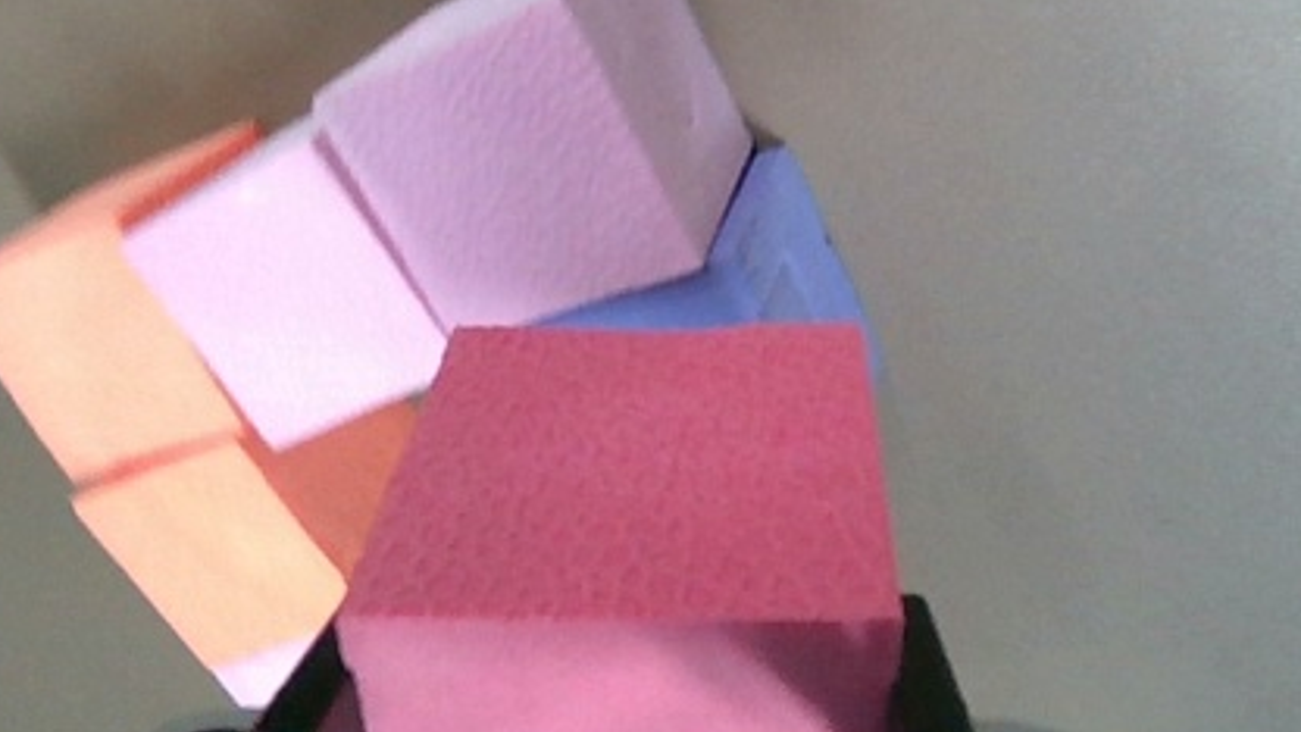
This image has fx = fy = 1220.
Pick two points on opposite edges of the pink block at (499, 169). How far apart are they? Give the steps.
Actual span ≈ 8.1 cm
Edge pixels: (383, 224), (714, 68)
Apparent span = √((714 − 383)² + (224 − 68)²) = 366 px
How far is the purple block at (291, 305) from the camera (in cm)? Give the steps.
Actual span ≈ 6.0 cm
Edge pixels: (213, 181), (358, 412)
Apparent span = √((358 − 213)² + (412 − 181)²) = 273 px
Distance = focal length × actual span / apparent span = 1220 × 6.0 / 273 = 26.8 cm
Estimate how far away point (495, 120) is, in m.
0.232
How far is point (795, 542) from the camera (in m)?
0.133
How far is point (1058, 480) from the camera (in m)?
0.313
